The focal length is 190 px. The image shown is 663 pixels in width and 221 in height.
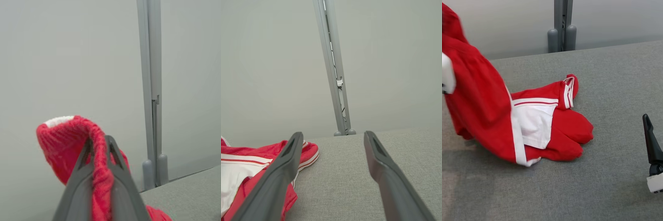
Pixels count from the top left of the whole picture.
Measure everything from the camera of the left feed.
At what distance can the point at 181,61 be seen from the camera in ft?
2.02

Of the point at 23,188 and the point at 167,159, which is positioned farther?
the point at 167,159

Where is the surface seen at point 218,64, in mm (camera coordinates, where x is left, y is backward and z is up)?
(-378, -657, 161)

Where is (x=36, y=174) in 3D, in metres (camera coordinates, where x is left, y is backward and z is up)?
(0.243, -0.599, -0.210)

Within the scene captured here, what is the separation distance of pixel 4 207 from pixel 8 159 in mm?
195

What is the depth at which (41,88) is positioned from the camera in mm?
506

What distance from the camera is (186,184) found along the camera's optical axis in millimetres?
456

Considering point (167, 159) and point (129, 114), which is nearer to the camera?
point (129, 114)

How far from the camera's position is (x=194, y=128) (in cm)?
74.2

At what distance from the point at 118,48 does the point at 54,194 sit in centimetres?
53.9

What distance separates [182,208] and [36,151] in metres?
0.43

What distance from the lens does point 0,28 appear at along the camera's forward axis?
0.43 m

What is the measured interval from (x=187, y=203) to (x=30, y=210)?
540 millimetres

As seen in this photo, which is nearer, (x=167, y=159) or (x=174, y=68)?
(x=174, y=68)

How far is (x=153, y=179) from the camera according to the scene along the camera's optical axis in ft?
2.50

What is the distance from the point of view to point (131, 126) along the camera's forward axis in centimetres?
64.1

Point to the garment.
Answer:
[59,145]

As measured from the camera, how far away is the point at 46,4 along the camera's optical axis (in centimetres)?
44.0
